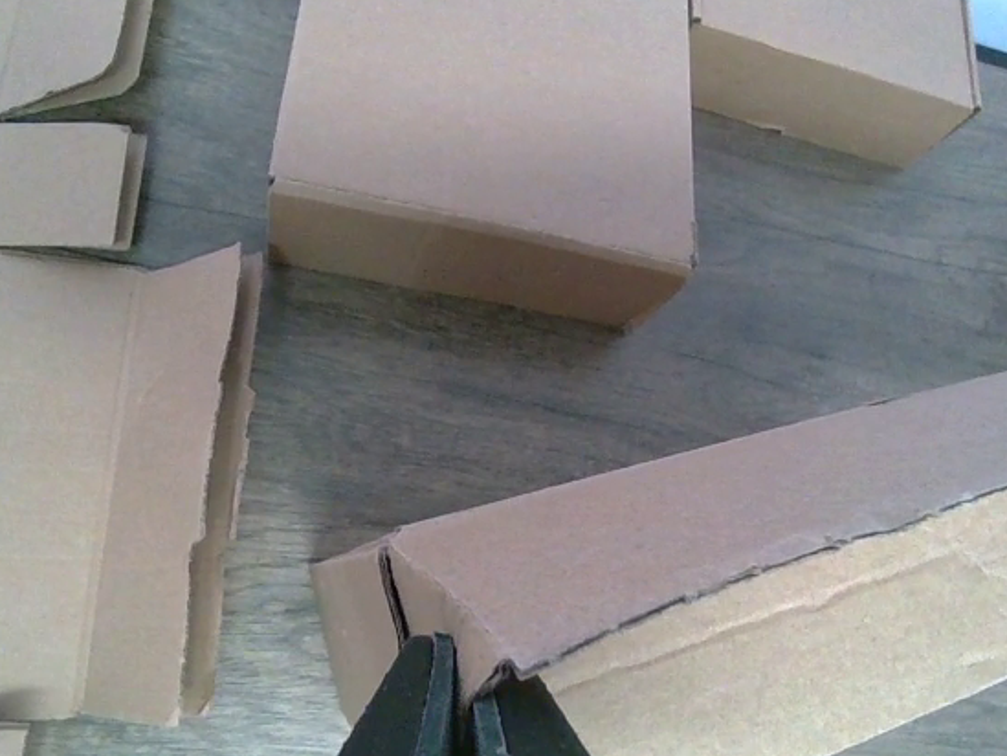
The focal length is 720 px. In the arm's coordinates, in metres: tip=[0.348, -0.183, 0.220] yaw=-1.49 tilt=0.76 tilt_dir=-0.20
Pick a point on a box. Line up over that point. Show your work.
Box: at (782, 533)
Going straight down, the gripper lands at: (333, 645)
Gap right in the image ≈ 0.052 m
Gap up in the image ≈ 0.020 m
Image right, in the arm's axes = (cos(yaw), sin(yaw)) = (cos(-1.49), sin(-1.49)) = (0.081, -0.997)
Image up, in the arm's axes = (-sin(yaw), cos(yaw)) = (0.997, 0.081)
Move = gap right × image right + gap up × image up = 0.052 × (0.081, -0.997) + 0.020 × (0.997, 0.081) = (0.024, -0.050) m
Target = tip + move = (0.348, -0.183) + (0.024, -0.050) = (0.372, -0.233) m
Length of the move = √(0.024² + (-0.050)²) = 0.055 m
Lined up before moving (within 0.02 m)? 0.055 ≥ 0.02, so no
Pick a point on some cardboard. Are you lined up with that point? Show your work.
Cardboard: at (483, 138)
Going straight down, the gripper lands at: (333, 645)
Gap right in the image ≈ 0.050 m
Gap up in the image ≈ 0.203 m
Image right, in the arm's axes = (cos(yaw), sin(yaw)) = (cos(-1.49), sin(-1.49)) = (0.081, -0.997)
Image up, in the arm's axes = (-sin(yaw), cos(yaw)) = (0.997, 0.081)
Move = gap right × image right + gap up × image up = 0.050 × (0.081, -0.997) + 0.203 × (0.997, 0.081) = (0.206, -0.033) m
Target = tip + move = (0.348, -0.183) + (0.206, -0.033) = (0.554, -0.216) m
Length of the move = √(0.206² + (-0.033)²) = 0.209 m
Lined up (within 0.02 m)? 0.209 ≥ 0.02, so no
